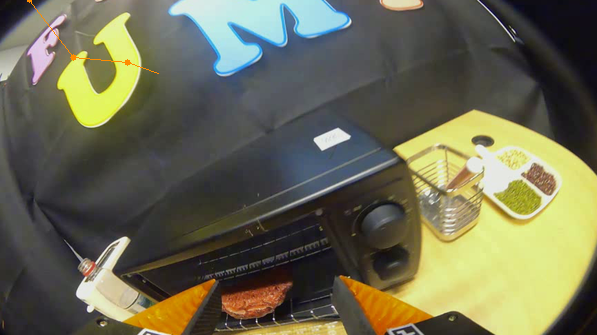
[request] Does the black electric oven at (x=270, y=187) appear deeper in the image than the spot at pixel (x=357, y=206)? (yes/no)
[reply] yes
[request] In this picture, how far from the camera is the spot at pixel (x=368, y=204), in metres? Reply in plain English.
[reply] 0.137 m.
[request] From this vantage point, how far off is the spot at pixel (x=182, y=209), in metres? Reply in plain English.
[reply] I'd say 0.221 m.
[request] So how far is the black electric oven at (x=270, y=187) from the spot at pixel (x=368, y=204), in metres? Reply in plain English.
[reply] Around 0.075 m.
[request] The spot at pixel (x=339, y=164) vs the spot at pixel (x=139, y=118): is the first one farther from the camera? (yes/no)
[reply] no
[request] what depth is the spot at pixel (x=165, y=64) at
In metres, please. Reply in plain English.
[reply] It's about 0.381 m away.
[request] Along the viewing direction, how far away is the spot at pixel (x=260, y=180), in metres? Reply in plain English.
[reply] The depth is 0.192 m.
